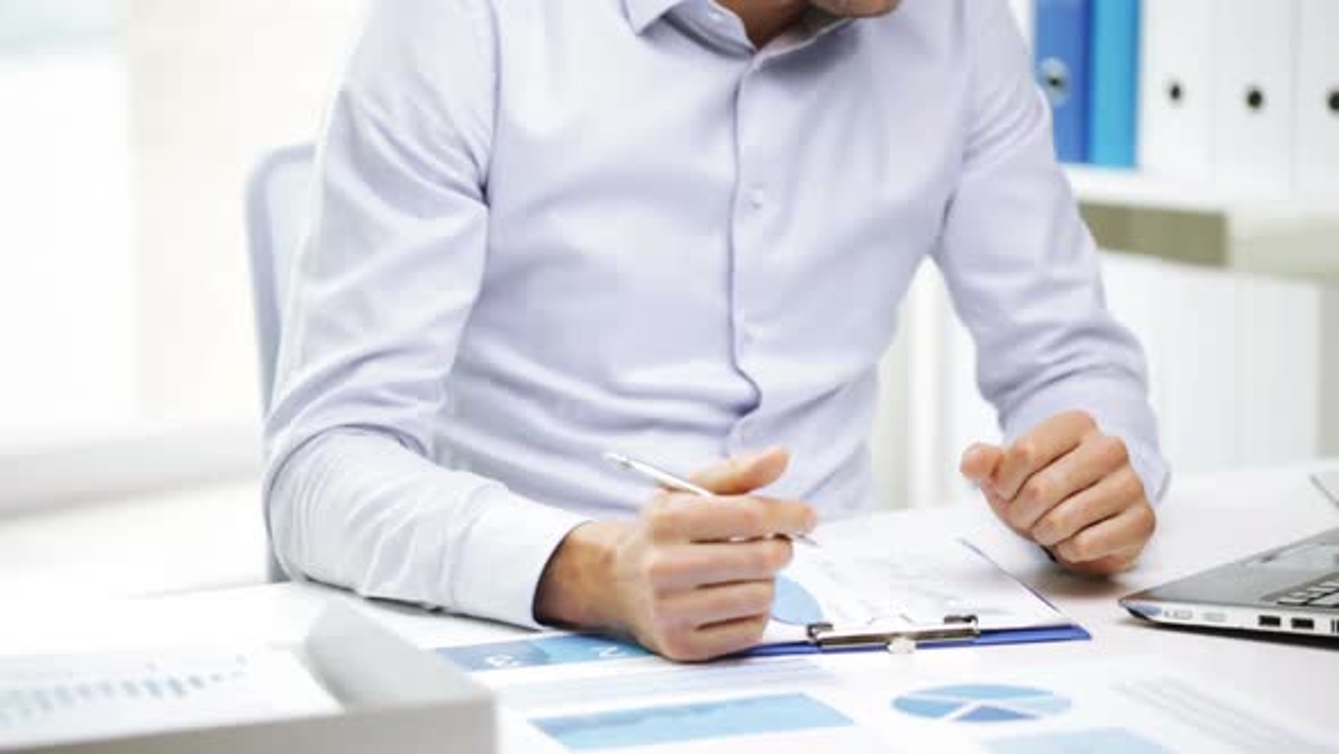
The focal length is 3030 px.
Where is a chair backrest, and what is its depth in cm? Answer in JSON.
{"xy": [275, 255], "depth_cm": 231.8}
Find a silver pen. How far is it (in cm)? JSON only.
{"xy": [679, 484], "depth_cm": 185.6}
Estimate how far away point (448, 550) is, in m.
1.949
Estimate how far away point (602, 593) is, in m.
1.870
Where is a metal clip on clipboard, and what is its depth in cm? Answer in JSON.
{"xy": [895, 637], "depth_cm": 185.2}
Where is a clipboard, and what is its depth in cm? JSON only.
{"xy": [920, 639], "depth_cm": 185.7}
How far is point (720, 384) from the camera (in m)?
2.309
